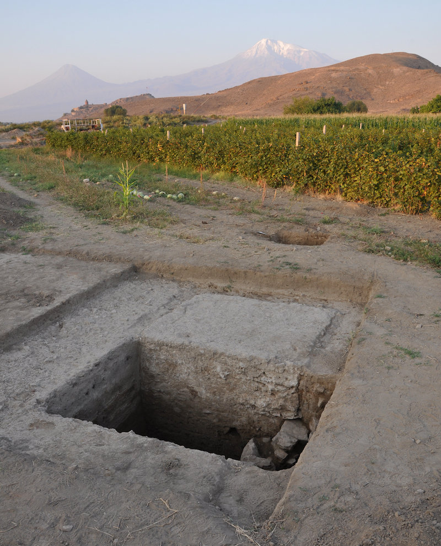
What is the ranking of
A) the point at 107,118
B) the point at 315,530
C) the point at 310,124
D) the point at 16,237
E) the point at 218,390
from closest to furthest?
the point at 315,530 → the point at 218,390 → the point at 16,237 → the point at 310,124 → the point at 107,118

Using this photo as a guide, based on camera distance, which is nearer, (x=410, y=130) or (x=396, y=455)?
(x=396, y=455)

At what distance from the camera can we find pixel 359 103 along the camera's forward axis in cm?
4797

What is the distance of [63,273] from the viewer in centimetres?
554

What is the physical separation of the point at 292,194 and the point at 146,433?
6938 mm

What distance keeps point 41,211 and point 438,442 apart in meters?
8.16

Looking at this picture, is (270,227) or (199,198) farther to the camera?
(199,198)

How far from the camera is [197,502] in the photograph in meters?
2.30

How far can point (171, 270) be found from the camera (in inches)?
225

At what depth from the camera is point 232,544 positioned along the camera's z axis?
6.72 feet

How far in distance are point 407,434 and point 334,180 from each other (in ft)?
24.9

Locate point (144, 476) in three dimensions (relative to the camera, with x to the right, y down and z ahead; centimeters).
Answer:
(-43, 115, 258)

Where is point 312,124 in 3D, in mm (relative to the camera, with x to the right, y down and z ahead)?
(4799, -7735, 23828)

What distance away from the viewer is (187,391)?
425cm

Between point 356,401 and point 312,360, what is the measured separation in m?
0.73

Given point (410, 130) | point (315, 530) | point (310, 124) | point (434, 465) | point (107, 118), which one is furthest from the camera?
point (107, 118)

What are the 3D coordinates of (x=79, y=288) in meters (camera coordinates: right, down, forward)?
(-1.55, 0.17, 5.05)

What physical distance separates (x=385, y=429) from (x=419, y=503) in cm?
60

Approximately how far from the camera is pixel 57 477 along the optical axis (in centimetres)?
246

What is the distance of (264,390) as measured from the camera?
385cm

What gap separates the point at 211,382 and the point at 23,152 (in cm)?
1808

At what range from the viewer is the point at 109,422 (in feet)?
13.2
